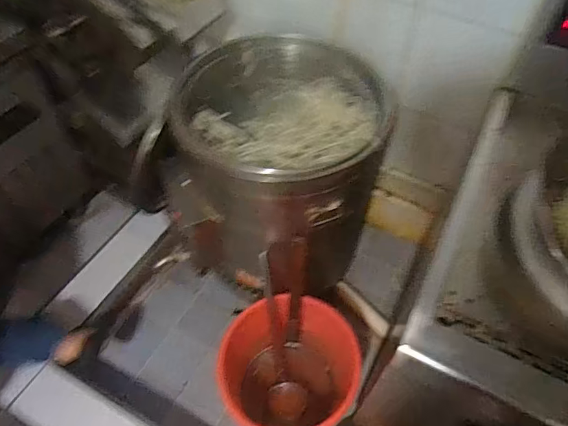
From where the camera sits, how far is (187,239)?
1.258 m

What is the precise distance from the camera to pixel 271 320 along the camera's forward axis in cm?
123.8

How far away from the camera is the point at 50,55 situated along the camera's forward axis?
1.206 meters

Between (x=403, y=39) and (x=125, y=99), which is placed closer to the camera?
(x=403, y=39)

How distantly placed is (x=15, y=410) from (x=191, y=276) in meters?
0.586

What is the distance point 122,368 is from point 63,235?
0.535 metres

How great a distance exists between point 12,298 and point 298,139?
1097 mm

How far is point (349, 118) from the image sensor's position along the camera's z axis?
105.5 centimetres

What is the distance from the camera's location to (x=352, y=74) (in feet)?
3.540

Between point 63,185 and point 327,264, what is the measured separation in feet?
3.139

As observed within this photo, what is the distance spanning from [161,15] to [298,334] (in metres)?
0.914

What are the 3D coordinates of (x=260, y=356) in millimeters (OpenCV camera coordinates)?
(-66, 413, 1237)

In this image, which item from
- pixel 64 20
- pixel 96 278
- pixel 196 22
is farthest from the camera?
pixel 96 278

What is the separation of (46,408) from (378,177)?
1.193m

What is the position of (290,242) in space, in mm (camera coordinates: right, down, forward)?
(18, 79, 1154)

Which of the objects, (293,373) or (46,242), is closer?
(293,373)

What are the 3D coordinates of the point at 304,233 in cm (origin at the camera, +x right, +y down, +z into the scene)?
(5.3, 5.3, 112.2)

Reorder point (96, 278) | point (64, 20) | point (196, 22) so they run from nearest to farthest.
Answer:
point (196, 22) < point (64, 20) < point (96, 278)

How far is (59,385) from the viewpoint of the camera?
116.6 cm

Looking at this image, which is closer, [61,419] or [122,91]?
[61,419]

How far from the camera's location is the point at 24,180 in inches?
52.58

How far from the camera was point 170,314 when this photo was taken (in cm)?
142.0

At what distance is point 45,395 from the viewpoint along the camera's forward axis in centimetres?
114.4
